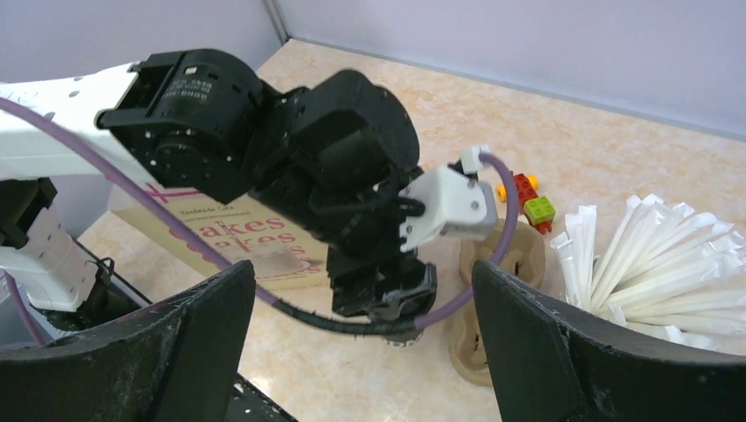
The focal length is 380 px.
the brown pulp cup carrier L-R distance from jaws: right by 20.4 cm
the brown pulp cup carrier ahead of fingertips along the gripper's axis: 19.4 cm
